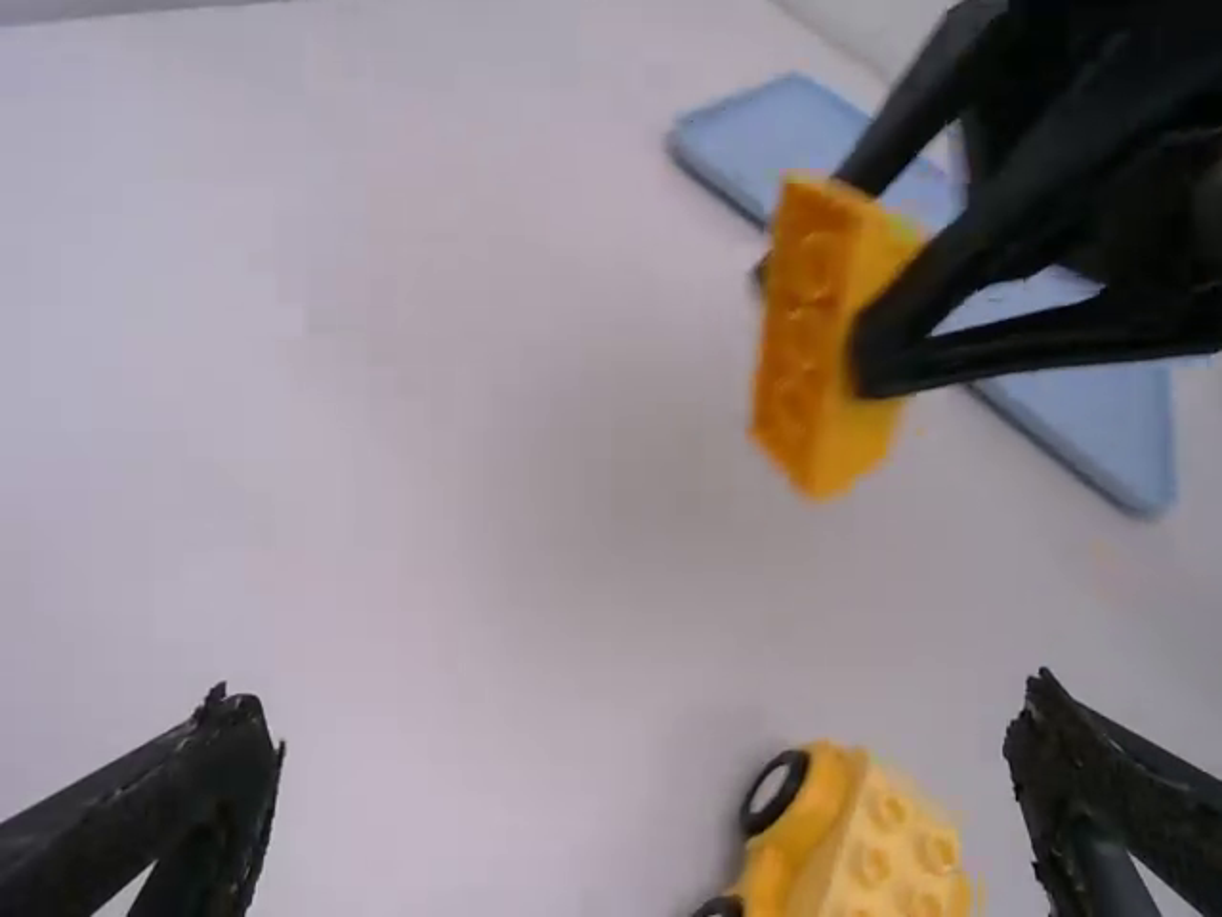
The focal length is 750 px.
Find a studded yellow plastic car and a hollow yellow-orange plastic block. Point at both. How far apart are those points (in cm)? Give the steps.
Studded yellow plastic car: at (842, 839), depth ≈ 18.8 cm
Hollow yellow-orange plastic block: at (842, 247), depth ≈ 13.4 cm
Offset in the image plane ≈ 13.5 cm
Depth offset = 18.8 − 13.4 = 5.4 cm
Distance = √(offset in the image plane² + depth offset²) = √(13.5² + 5.4²) = 14.5 cm
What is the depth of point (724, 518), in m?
0.29
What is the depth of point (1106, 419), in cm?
46.5
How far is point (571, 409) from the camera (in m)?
0.29
